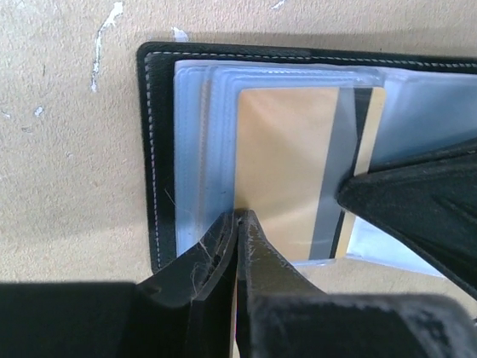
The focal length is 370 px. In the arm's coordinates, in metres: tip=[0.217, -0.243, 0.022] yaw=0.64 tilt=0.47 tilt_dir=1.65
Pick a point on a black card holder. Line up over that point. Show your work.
Black card holder: pixel (158, 54)
Going straight down, the gripper lands at: (231, 200)
Gap right in the image: about -0.025 m
Gap up in the image: about 0.065 m
Image right, in the arm's axes = (cos(yaw), sin(yaw)) = (cos(0.64), sin(0.64)) = (0.802, 0.597)
Image up, in the arm's axes = (-sin(yaw), cos(yaw)) = (-0.597, 0.802)
Move = gap right * image right + gap up * image up = -0.025 * (0.802, 0.597) + 0.065 * (-0.597, 0.802) = (-0.059, 0.037) m
New position = tip + move = (0.217, -0.243) + (-0.059, 0.037) = (0.158, -0.206) m
Length of the move = sqrt((-0.059)^2 + 0.037^2) = 0.070 m
Lined up before the move (within 0.02 m)? 0.070 >= 0.02, so no
